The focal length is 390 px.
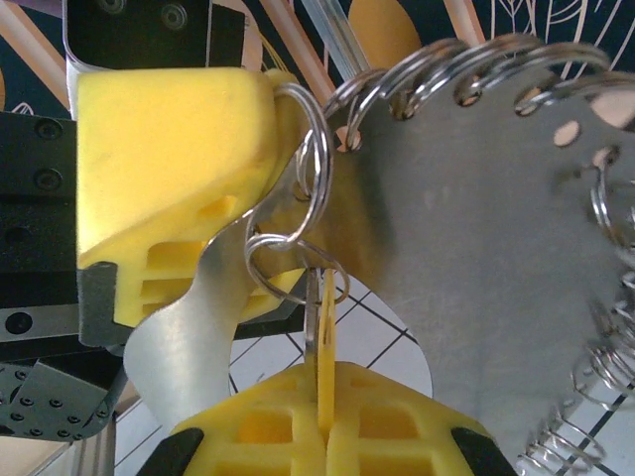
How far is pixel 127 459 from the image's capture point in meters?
0.540

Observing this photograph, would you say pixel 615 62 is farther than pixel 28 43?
No

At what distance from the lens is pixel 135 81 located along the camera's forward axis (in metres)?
0.062

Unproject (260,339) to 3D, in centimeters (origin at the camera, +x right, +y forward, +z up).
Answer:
(-8.6, 59.3, -14.8)

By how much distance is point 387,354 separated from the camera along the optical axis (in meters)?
0.435

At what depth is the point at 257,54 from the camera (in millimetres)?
666

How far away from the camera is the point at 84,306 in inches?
2.82

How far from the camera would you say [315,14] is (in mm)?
679

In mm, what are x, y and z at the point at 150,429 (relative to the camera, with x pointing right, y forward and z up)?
(-242, 564, -272)

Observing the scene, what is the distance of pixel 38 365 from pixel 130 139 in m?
0.164

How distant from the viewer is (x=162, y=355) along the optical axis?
9.0 cm

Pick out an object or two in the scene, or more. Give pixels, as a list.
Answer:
- small yellow-headed key (325,347)
- keyring (326,171)

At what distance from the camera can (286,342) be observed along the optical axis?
1.816 feet

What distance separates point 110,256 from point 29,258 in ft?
0.207

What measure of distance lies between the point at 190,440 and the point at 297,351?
476mm

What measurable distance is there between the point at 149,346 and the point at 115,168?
0.150 feet

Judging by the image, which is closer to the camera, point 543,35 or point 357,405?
point 357,405

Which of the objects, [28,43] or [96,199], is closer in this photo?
[96,199]
